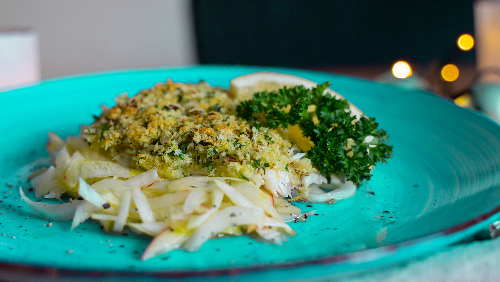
* **farther from lens, the curly parsley sprig or the shaved fennel slice at (221,225):** the curly parsley sprig
* **the point at (182,205)/the citrus wedge farther from lens:** the citrus wedge
* **far object the point at (348,191) vs the point at (81,110):** the point at (81,110)
* **distance from camera to the point at (31,209):** 10.0 inches
* **Euclidean distance the point at (31,209) to the citrus wedge at (275,83):** 5.7 inches
